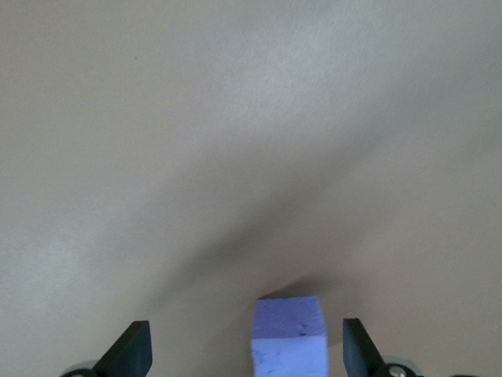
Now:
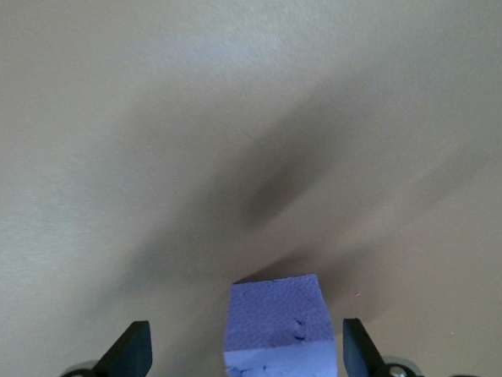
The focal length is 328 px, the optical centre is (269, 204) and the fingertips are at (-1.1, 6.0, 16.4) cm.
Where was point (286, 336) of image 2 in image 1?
[293, 332]
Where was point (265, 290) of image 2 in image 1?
[280, 304]
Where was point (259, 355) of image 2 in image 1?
[274, 344]
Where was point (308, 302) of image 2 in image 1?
[310, 313]
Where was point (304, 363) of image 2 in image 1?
[305, 353]
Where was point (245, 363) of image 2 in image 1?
[264, 349]
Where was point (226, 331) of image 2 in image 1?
[252, 328]
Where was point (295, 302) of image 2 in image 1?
[301, 312]
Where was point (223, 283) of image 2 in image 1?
[250, 298]
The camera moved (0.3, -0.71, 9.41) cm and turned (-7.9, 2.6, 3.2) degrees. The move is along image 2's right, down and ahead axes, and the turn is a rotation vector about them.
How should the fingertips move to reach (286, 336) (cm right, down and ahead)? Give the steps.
Same point in image 1: (293, 332)
Lens distortion: small
With the camera's turn undone = (293, 332) rotated by (7.9, -2.6, -3.2) degrees = (283, 281)
Parallax in y = 281 - 336 = -55 px
Pixels from centre = 281 - 204 = 77 px
Depth = (focal length × move down - pixels from centre × move ahead) / parallax = (328 × (-0.71) - 77 × 9.41) / (-55) = (-232.88 - 724.57) / (-55) = -957.45 / (-55) = 17.4 cm
Right of the camera = (x - centre x) × depth / focal length = (286 - 269) × 17.4 / 328 = 0.9 cm
Down from the camera = (y - centre y) × depth / focal length = (336 - 204) × 17.4 / 328 = 7.0 cm
Offset = (right, down, depth) - fingertips = (0.9, 7.0, 17.4) - (-1.1, 6.0, 16.4) = (2.0, 1.0, 1.0) cm
Between the fingers? maybe
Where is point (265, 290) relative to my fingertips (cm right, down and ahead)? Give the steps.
Same point in image 1: (280, 304)
Lens distortion: small
With the camera's turn undone = (280, 304) rotated by (7.9, -2.6, -3.2) degrees = (269, 256)
Parallax in y = 256 - 290 = -34 px
Pixels from centre = 256 - 204 = 52 px
Depth = (focal length × move down - pixels from centre × move ahead) / parallax = (328 × (-0.71) - 52 × 9.41) / (-34) = (-232.88 - 489.32) / (-34) = -722.2 / (-34) = 21.2 cm
Right of the camera = (x - centre x) × depth / focal length = (265 - 269) × 21.2 / 328 = -0.3 cm
Down from the camera = (y - centre y) × depth / focal length = (290 - 204) × 21.2 / 328 = 5.6 cm
Offset = (right, down, depth) - fingertips = (-0.3, 5.6, 21.2) - (-1.1, 6.0, 16.4) = (0.8, -0.4, 4.8) cm
Between the fingers? no
